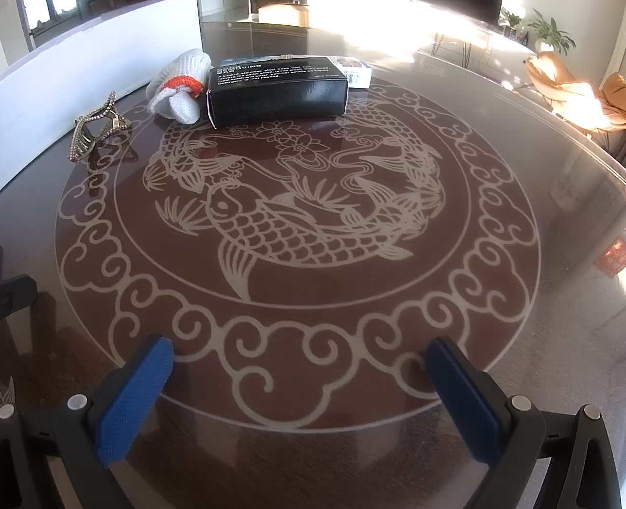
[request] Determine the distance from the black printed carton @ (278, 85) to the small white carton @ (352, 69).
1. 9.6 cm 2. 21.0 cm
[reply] 1. 9.6 cm
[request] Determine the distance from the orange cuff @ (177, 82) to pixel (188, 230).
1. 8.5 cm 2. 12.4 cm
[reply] 2. 12.4 cm
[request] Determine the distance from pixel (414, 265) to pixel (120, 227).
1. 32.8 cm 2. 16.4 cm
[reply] 2. 16.4 cm
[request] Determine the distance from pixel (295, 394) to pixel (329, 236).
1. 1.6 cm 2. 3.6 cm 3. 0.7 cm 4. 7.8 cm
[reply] 4. 7.8 cm
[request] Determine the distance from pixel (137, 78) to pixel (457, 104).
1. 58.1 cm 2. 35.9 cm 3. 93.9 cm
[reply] 2. 35.9 cm
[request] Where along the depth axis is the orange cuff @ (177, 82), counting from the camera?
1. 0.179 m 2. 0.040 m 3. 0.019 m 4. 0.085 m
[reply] 1. 0.179 m
